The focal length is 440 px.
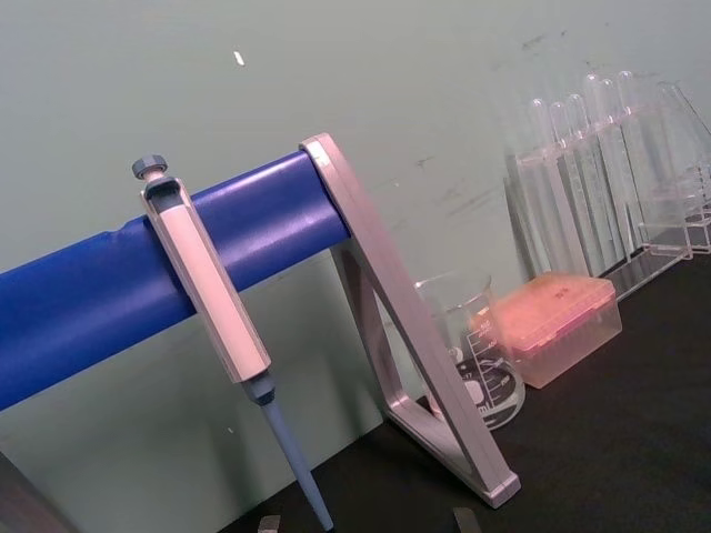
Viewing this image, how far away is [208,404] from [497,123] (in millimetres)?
451

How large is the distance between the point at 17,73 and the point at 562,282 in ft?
1.797

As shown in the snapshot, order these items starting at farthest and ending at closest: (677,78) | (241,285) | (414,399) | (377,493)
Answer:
(677,78) > (414,399) > (377,493) > (241,285)

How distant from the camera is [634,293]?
47.4cm

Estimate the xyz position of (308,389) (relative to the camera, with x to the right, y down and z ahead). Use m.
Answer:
(-0.051, 0.136, 0.458)

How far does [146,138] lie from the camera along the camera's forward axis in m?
0.400

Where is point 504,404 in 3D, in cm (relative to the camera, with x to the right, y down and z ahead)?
(12.7, 12.5, 37.5)

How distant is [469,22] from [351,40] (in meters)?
0.150

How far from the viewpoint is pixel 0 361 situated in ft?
0.786

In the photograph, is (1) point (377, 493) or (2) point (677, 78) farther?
(2) point (677, 78)

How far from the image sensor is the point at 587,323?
41.5 centimetres

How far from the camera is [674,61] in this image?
63.3 cm

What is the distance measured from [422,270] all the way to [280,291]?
16.4 centimetres

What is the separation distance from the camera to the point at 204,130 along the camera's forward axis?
415mm

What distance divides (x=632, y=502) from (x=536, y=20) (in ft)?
1.711

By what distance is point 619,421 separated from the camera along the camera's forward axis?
33.0 cm

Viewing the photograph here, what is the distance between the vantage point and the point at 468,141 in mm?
514

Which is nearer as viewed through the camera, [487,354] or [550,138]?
[487,354]

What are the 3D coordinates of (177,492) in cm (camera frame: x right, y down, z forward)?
(-17.6, 22.7, 42.4)

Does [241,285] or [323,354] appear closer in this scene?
[241,285]

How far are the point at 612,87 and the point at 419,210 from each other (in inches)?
12.28

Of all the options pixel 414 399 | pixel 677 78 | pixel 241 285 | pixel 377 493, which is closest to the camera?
pixel 241 285

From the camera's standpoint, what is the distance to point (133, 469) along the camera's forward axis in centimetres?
40.8
